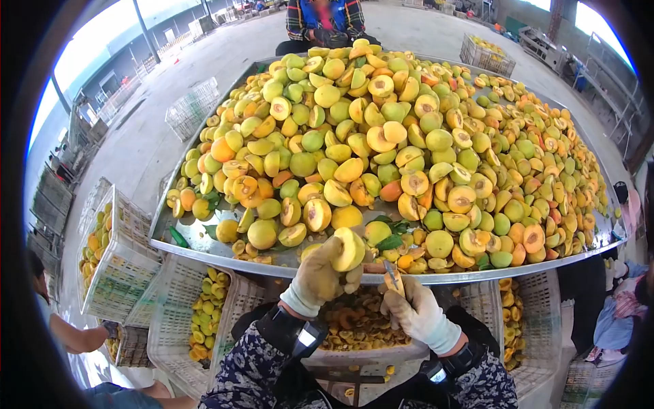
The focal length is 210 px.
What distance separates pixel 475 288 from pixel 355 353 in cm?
48.7

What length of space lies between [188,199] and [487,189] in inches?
31.68

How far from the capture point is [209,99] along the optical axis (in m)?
1.259

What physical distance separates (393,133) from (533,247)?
45.1cm

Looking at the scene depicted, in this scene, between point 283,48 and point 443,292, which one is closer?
point 443,292

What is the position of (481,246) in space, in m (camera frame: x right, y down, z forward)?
(0.301, 0.087, 0.382)

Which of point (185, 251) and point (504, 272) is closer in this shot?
point (504, 272)

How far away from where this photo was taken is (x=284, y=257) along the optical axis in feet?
1.464

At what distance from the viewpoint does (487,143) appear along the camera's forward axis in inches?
18.67

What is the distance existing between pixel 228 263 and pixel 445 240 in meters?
0.473

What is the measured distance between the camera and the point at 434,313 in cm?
24.4

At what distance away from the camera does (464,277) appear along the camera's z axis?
35.1cm

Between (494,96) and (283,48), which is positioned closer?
(494,96)

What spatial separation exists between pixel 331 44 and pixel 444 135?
806mm

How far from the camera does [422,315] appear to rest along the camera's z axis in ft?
0.784

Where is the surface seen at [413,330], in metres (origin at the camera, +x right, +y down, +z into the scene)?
(0.095, 0.167, 0.236)

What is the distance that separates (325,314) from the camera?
0.640 meters

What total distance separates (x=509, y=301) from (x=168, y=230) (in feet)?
4.255

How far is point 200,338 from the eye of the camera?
24.02 inches

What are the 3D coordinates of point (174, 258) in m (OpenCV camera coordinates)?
(-0.657, 0.199, 0.598)

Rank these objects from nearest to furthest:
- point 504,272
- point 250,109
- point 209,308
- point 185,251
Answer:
point 504,272 → point 185,251 → point 250,109 → point 209,308

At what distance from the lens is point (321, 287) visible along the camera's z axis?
29.6 centimetres

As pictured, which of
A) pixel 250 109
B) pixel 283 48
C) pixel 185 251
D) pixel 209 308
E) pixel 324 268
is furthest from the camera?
pixel 283 48
